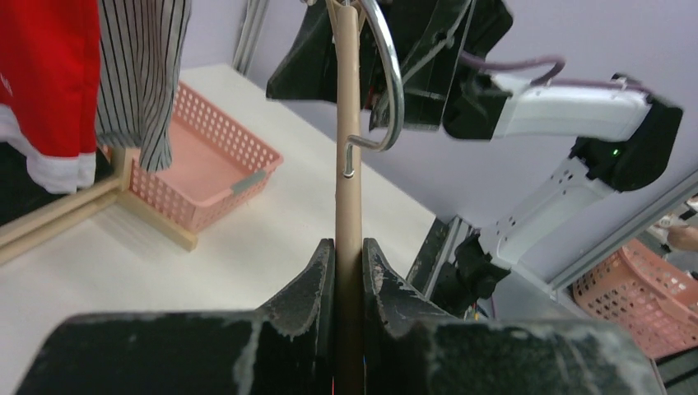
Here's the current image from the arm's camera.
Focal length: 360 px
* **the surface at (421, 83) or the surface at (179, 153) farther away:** surface at (179, 153)
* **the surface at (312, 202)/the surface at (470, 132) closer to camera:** surface at (470, 132)
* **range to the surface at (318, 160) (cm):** 82.7
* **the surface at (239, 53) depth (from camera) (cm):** 98.0
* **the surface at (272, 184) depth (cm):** 69.2
